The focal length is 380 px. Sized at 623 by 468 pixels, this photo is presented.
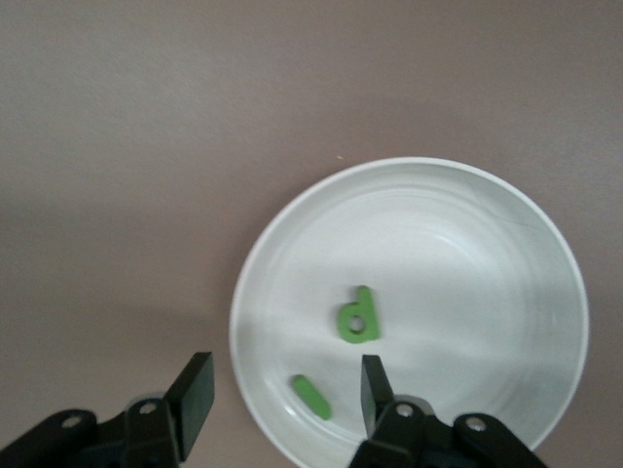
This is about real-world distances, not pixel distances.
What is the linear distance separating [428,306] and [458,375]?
48mm

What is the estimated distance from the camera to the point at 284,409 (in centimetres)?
22.9

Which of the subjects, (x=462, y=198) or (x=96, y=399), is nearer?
(x=462, y=198)

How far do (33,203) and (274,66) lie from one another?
17.1 cm

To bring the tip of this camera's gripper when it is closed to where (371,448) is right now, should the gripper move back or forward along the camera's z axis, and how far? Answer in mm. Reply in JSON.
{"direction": "back", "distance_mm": 74}

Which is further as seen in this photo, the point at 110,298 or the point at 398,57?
the point at 110,298

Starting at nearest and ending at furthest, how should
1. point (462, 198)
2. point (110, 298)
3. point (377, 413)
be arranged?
point (377, 413) → point (462, 198) → point (110, 298)

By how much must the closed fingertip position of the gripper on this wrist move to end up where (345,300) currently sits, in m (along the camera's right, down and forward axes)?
(0.030, -0.020, 0.064)

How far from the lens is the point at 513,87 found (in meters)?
0.216

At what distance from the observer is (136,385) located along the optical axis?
244 millimetres

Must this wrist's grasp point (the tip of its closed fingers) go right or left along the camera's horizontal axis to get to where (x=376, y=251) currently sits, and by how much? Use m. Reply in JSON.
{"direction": "right", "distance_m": 0.048}

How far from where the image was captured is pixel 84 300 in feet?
0.783

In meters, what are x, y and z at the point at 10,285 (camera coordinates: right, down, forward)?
(-0.194, 0.032, 0.239)

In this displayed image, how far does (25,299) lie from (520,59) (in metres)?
0.336

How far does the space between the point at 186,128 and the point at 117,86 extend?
4.8 cm

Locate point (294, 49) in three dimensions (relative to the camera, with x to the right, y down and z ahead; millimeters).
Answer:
(-11, -108, 218)

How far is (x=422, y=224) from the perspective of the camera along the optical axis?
0.721 feet

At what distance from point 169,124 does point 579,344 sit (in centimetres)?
26.7

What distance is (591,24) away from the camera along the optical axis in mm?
212

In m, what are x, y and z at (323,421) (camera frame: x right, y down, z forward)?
(0.006, 0.116, 0.234)

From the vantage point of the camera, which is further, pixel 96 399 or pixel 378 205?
pixel 96 399

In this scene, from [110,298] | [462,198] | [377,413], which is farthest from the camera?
[110,298]

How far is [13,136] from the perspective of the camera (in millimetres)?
228

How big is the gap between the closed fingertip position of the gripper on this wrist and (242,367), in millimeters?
62

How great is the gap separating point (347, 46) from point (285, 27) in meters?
0.037

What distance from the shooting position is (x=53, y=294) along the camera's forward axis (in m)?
0.239

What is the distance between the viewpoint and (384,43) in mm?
216
